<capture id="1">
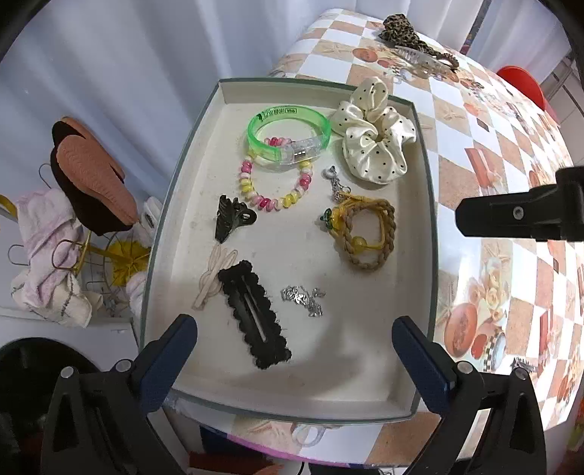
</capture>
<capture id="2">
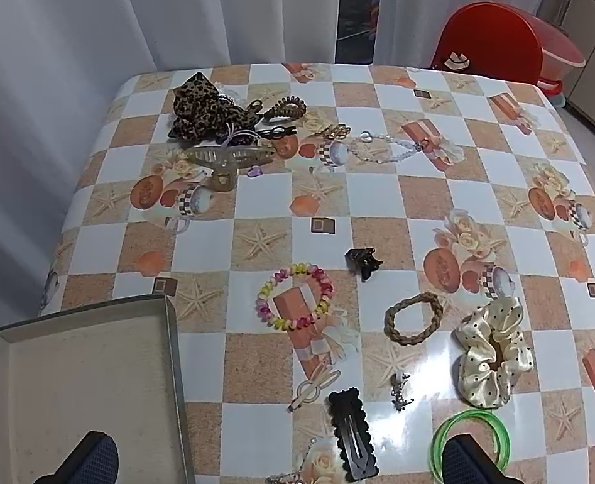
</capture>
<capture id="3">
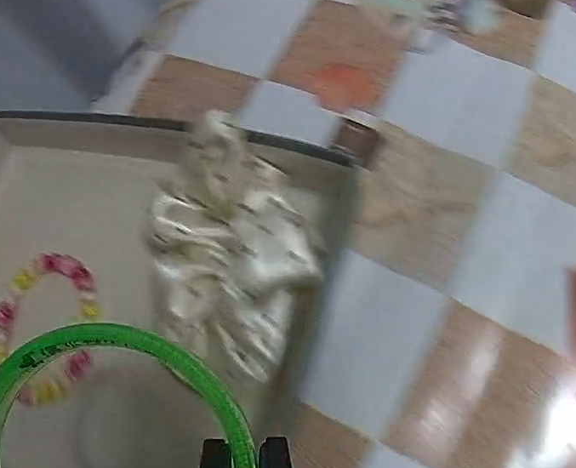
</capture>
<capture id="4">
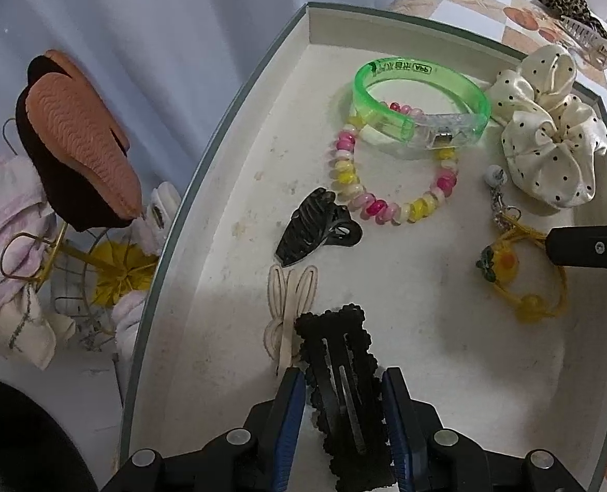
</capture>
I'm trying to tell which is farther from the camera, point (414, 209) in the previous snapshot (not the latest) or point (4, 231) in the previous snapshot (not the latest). point (4, 231) in the previous snapshot (not the latest)
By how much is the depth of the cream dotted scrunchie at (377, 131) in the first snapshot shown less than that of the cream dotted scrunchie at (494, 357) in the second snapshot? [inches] 5.0
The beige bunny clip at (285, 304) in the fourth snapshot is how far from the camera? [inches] 5.4
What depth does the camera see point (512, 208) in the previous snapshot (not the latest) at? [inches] 8.6
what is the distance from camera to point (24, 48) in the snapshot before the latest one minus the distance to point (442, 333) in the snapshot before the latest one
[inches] 11.4
